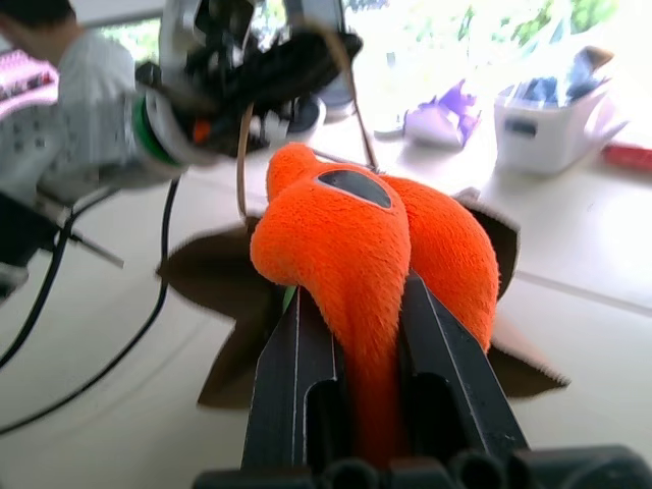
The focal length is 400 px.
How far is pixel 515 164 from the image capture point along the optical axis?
47.5cm

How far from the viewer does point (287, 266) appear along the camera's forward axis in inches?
3.18

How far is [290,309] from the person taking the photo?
7.6cm

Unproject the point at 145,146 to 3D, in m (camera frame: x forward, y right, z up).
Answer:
(0.251, -0.110, 0.062)

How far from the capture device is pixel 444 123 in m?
0.55

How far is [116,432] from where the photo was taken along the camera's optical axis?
308mm

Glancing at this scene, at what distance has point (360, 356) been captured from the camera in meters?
0.07

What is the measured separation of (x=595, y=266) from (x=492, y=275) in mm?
320

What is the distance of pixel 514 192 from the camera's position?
453 mm

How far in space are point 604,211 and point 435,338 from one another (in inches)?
16.83

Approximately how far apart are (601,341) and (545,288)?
60 millimetres

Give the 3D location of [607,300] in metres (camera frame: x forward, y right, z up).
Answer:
(0.319, 0.230, -0.044)

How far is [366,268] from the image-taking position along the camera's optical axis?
0.07 m

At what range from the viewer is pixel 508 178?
0.48m

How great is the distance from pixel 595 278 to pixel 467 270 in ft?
1.04

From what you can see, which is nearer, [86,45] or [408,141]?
[408,141]

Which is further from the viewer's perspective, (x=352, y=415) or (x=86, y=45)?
(x=86, y=45)

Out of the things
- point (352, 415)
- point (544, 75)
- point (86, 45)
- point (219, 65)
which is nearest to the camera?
point (352, 415)

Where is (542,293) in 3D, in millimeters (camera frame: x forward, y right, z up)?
(337, 187, -42)

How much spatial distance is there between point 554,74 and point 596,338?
0.30 m

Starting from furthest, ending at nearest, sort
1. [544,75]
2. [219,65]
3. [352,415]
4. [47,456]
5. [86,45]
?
1. [86,45]
2. [544,75]
3. [47,456]
4. [219,65]
5. [352,415]

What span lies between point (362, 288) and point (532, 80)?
0.48 meters

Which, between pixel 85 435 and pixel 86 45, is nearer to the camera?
pixel 85 435
